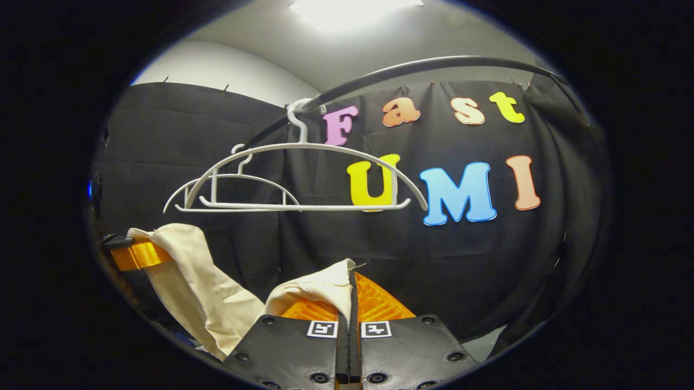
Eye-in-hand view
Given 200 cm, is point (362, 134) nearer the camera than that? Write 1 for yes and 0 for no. 1
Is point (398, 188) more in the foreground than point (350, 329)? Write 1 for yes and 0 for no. 0
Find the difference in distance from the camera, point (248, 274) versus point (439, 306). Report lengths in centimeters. about 22.5 cm
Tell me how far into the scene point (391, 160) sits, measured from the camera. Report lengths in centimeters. about 87.3 cm
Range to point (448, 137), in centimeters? about 72.5 cm
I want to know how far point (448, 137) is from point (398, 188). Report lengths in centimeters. about 40.4 cm
